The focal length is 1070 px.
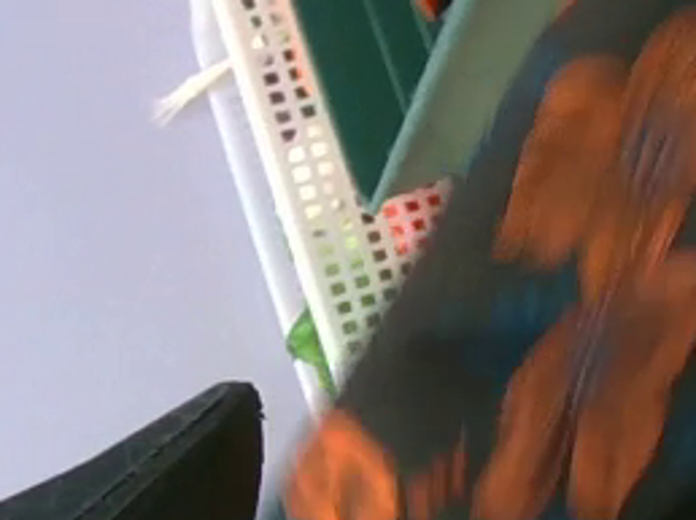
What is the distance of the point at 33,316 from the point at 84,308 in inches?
1.38

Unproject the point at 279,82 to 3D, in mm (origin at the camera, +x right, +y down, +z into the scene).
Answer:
(-34, -93, 567)

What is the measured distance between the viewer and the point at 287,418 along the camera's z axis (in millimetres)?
821

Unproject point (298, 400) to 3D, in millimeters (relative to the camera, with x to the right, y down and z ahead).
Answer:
(-36, 107, 823)

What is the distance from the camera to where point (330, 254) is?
0.56 m

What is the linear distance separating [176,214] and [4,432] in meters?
0.20

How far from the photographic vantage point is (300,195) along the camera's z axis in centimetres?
55.7

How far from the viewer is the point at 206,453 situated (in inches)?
4.91

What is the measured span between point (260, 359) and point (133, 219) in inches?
5.46

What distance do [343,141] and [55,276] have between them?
0.42m

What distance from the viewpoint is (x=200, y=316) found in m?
0.81

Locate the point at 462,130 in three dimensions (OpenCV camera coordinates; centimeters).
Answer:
(3.8, -4.2, 34.4)

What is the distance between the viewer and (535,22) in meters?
0.27

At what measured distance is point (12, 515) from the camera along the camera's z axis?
0.10 m

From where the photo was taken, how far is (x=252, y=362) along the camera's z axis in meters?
0.82

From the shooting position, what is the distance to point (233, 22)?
0.56 metres
